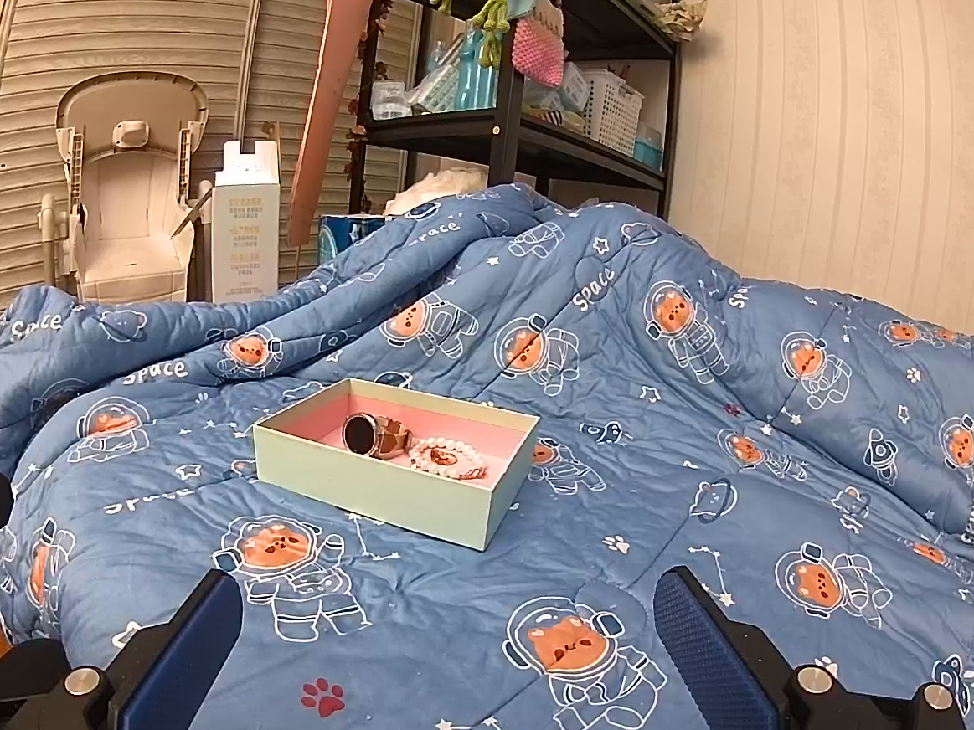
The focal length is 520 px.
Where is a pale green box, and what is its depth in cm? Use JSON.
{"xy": [462, 511], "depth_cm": 34.0}
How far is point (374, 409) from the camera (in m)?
0.52
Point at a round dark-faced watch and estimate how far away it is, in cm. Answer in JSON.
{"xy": [373, 436], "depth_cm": 44.7}
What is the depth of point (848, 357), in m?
0.49
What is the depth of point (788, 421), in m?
0.52
